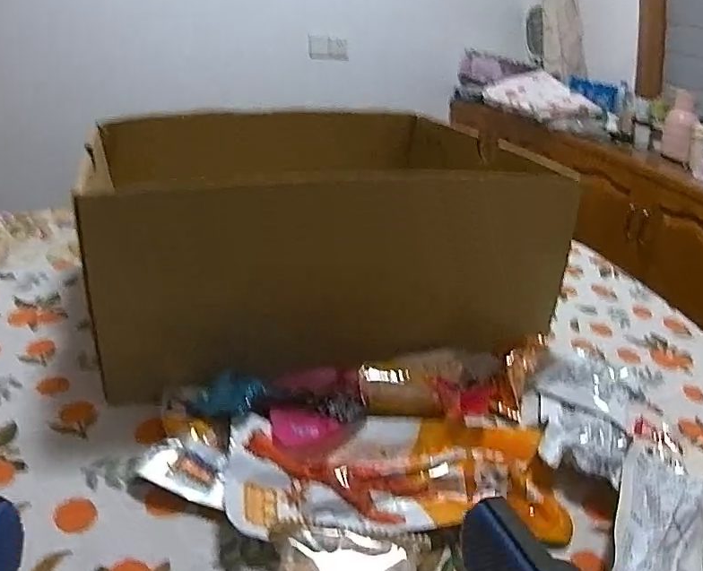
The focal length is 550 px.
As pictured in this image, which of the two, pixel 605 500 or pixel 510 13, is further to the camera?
pixel 510 13

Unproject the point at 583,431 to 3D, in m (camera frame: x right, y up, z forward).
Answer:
(0.129, -0.074, 0.273)

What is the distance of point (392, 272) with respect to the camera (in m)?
0.308

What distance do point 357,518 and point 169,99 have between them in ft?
6.871

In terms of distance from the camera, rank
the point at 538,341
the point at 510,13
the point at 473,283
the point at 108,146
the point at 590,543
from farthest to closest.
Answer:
the point at 510,13 → the point at 108,146 → the point at 538,341 → the point at 473,283 → the point at 590,543

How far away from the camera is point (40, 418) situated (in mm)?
261

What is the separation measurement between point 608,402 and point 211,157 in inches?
14.59

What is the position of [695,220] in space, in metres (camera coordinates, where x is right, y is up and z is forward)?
(0.965, 0.203, 1.306)

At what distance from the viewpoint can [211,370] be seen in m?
0.293

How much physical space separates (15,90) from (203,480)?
2.101 meters

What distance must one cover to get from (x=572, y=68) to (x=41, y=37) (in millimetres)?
2095

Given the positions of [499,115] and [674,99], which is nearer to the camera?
[674,99]

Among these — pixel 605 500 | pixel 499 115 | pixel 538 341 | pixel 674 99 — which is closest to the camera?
pixel 605 500

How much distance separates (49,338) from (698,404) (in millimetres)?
466

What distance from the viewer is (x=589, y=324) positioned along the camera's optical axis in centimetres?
42.8

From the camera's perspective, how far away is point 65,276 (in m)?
0.425

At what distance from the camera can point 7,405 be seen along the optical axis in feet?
0.875

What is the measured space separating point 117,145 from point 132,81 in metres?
1.747

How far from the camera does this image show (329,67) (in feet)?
7.175

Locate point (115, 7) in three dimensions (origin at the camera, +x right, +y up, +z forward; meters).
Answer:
(-0.832, 1.087, 1.763)

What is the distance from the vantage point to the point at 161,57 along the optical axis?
1918 millimetres

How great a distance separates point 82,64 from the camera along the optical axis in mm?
1805
